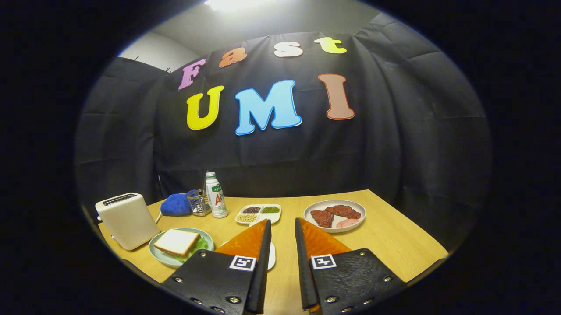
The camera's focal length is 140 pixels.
Input: Range to the point at <374, 116>, in cm? Round it. Reply in plain English.
Output: From the look of it, the point at <374, 116> is 61 centimeters from the camera.
Input: Of the two, the point at <329, 60> and the point at <182, 183>, which one is farther back? Reply in plain English.
Output: Comparing the point at <182, 183> and the point at <329, 60>, the more distant object is the point at <182, 183>.
Input: What's the distance to the point at <371, 91> from the camera position, in cm? Round it. Reply in plain English.
Output: Relative to the camera, the point at <371, 91> sits at a depth of 59 centimeters.
Input: Does the gap between the lens and the point at <217, 145> exceed 37 centimeters? Answer yes or no.
Output: yes
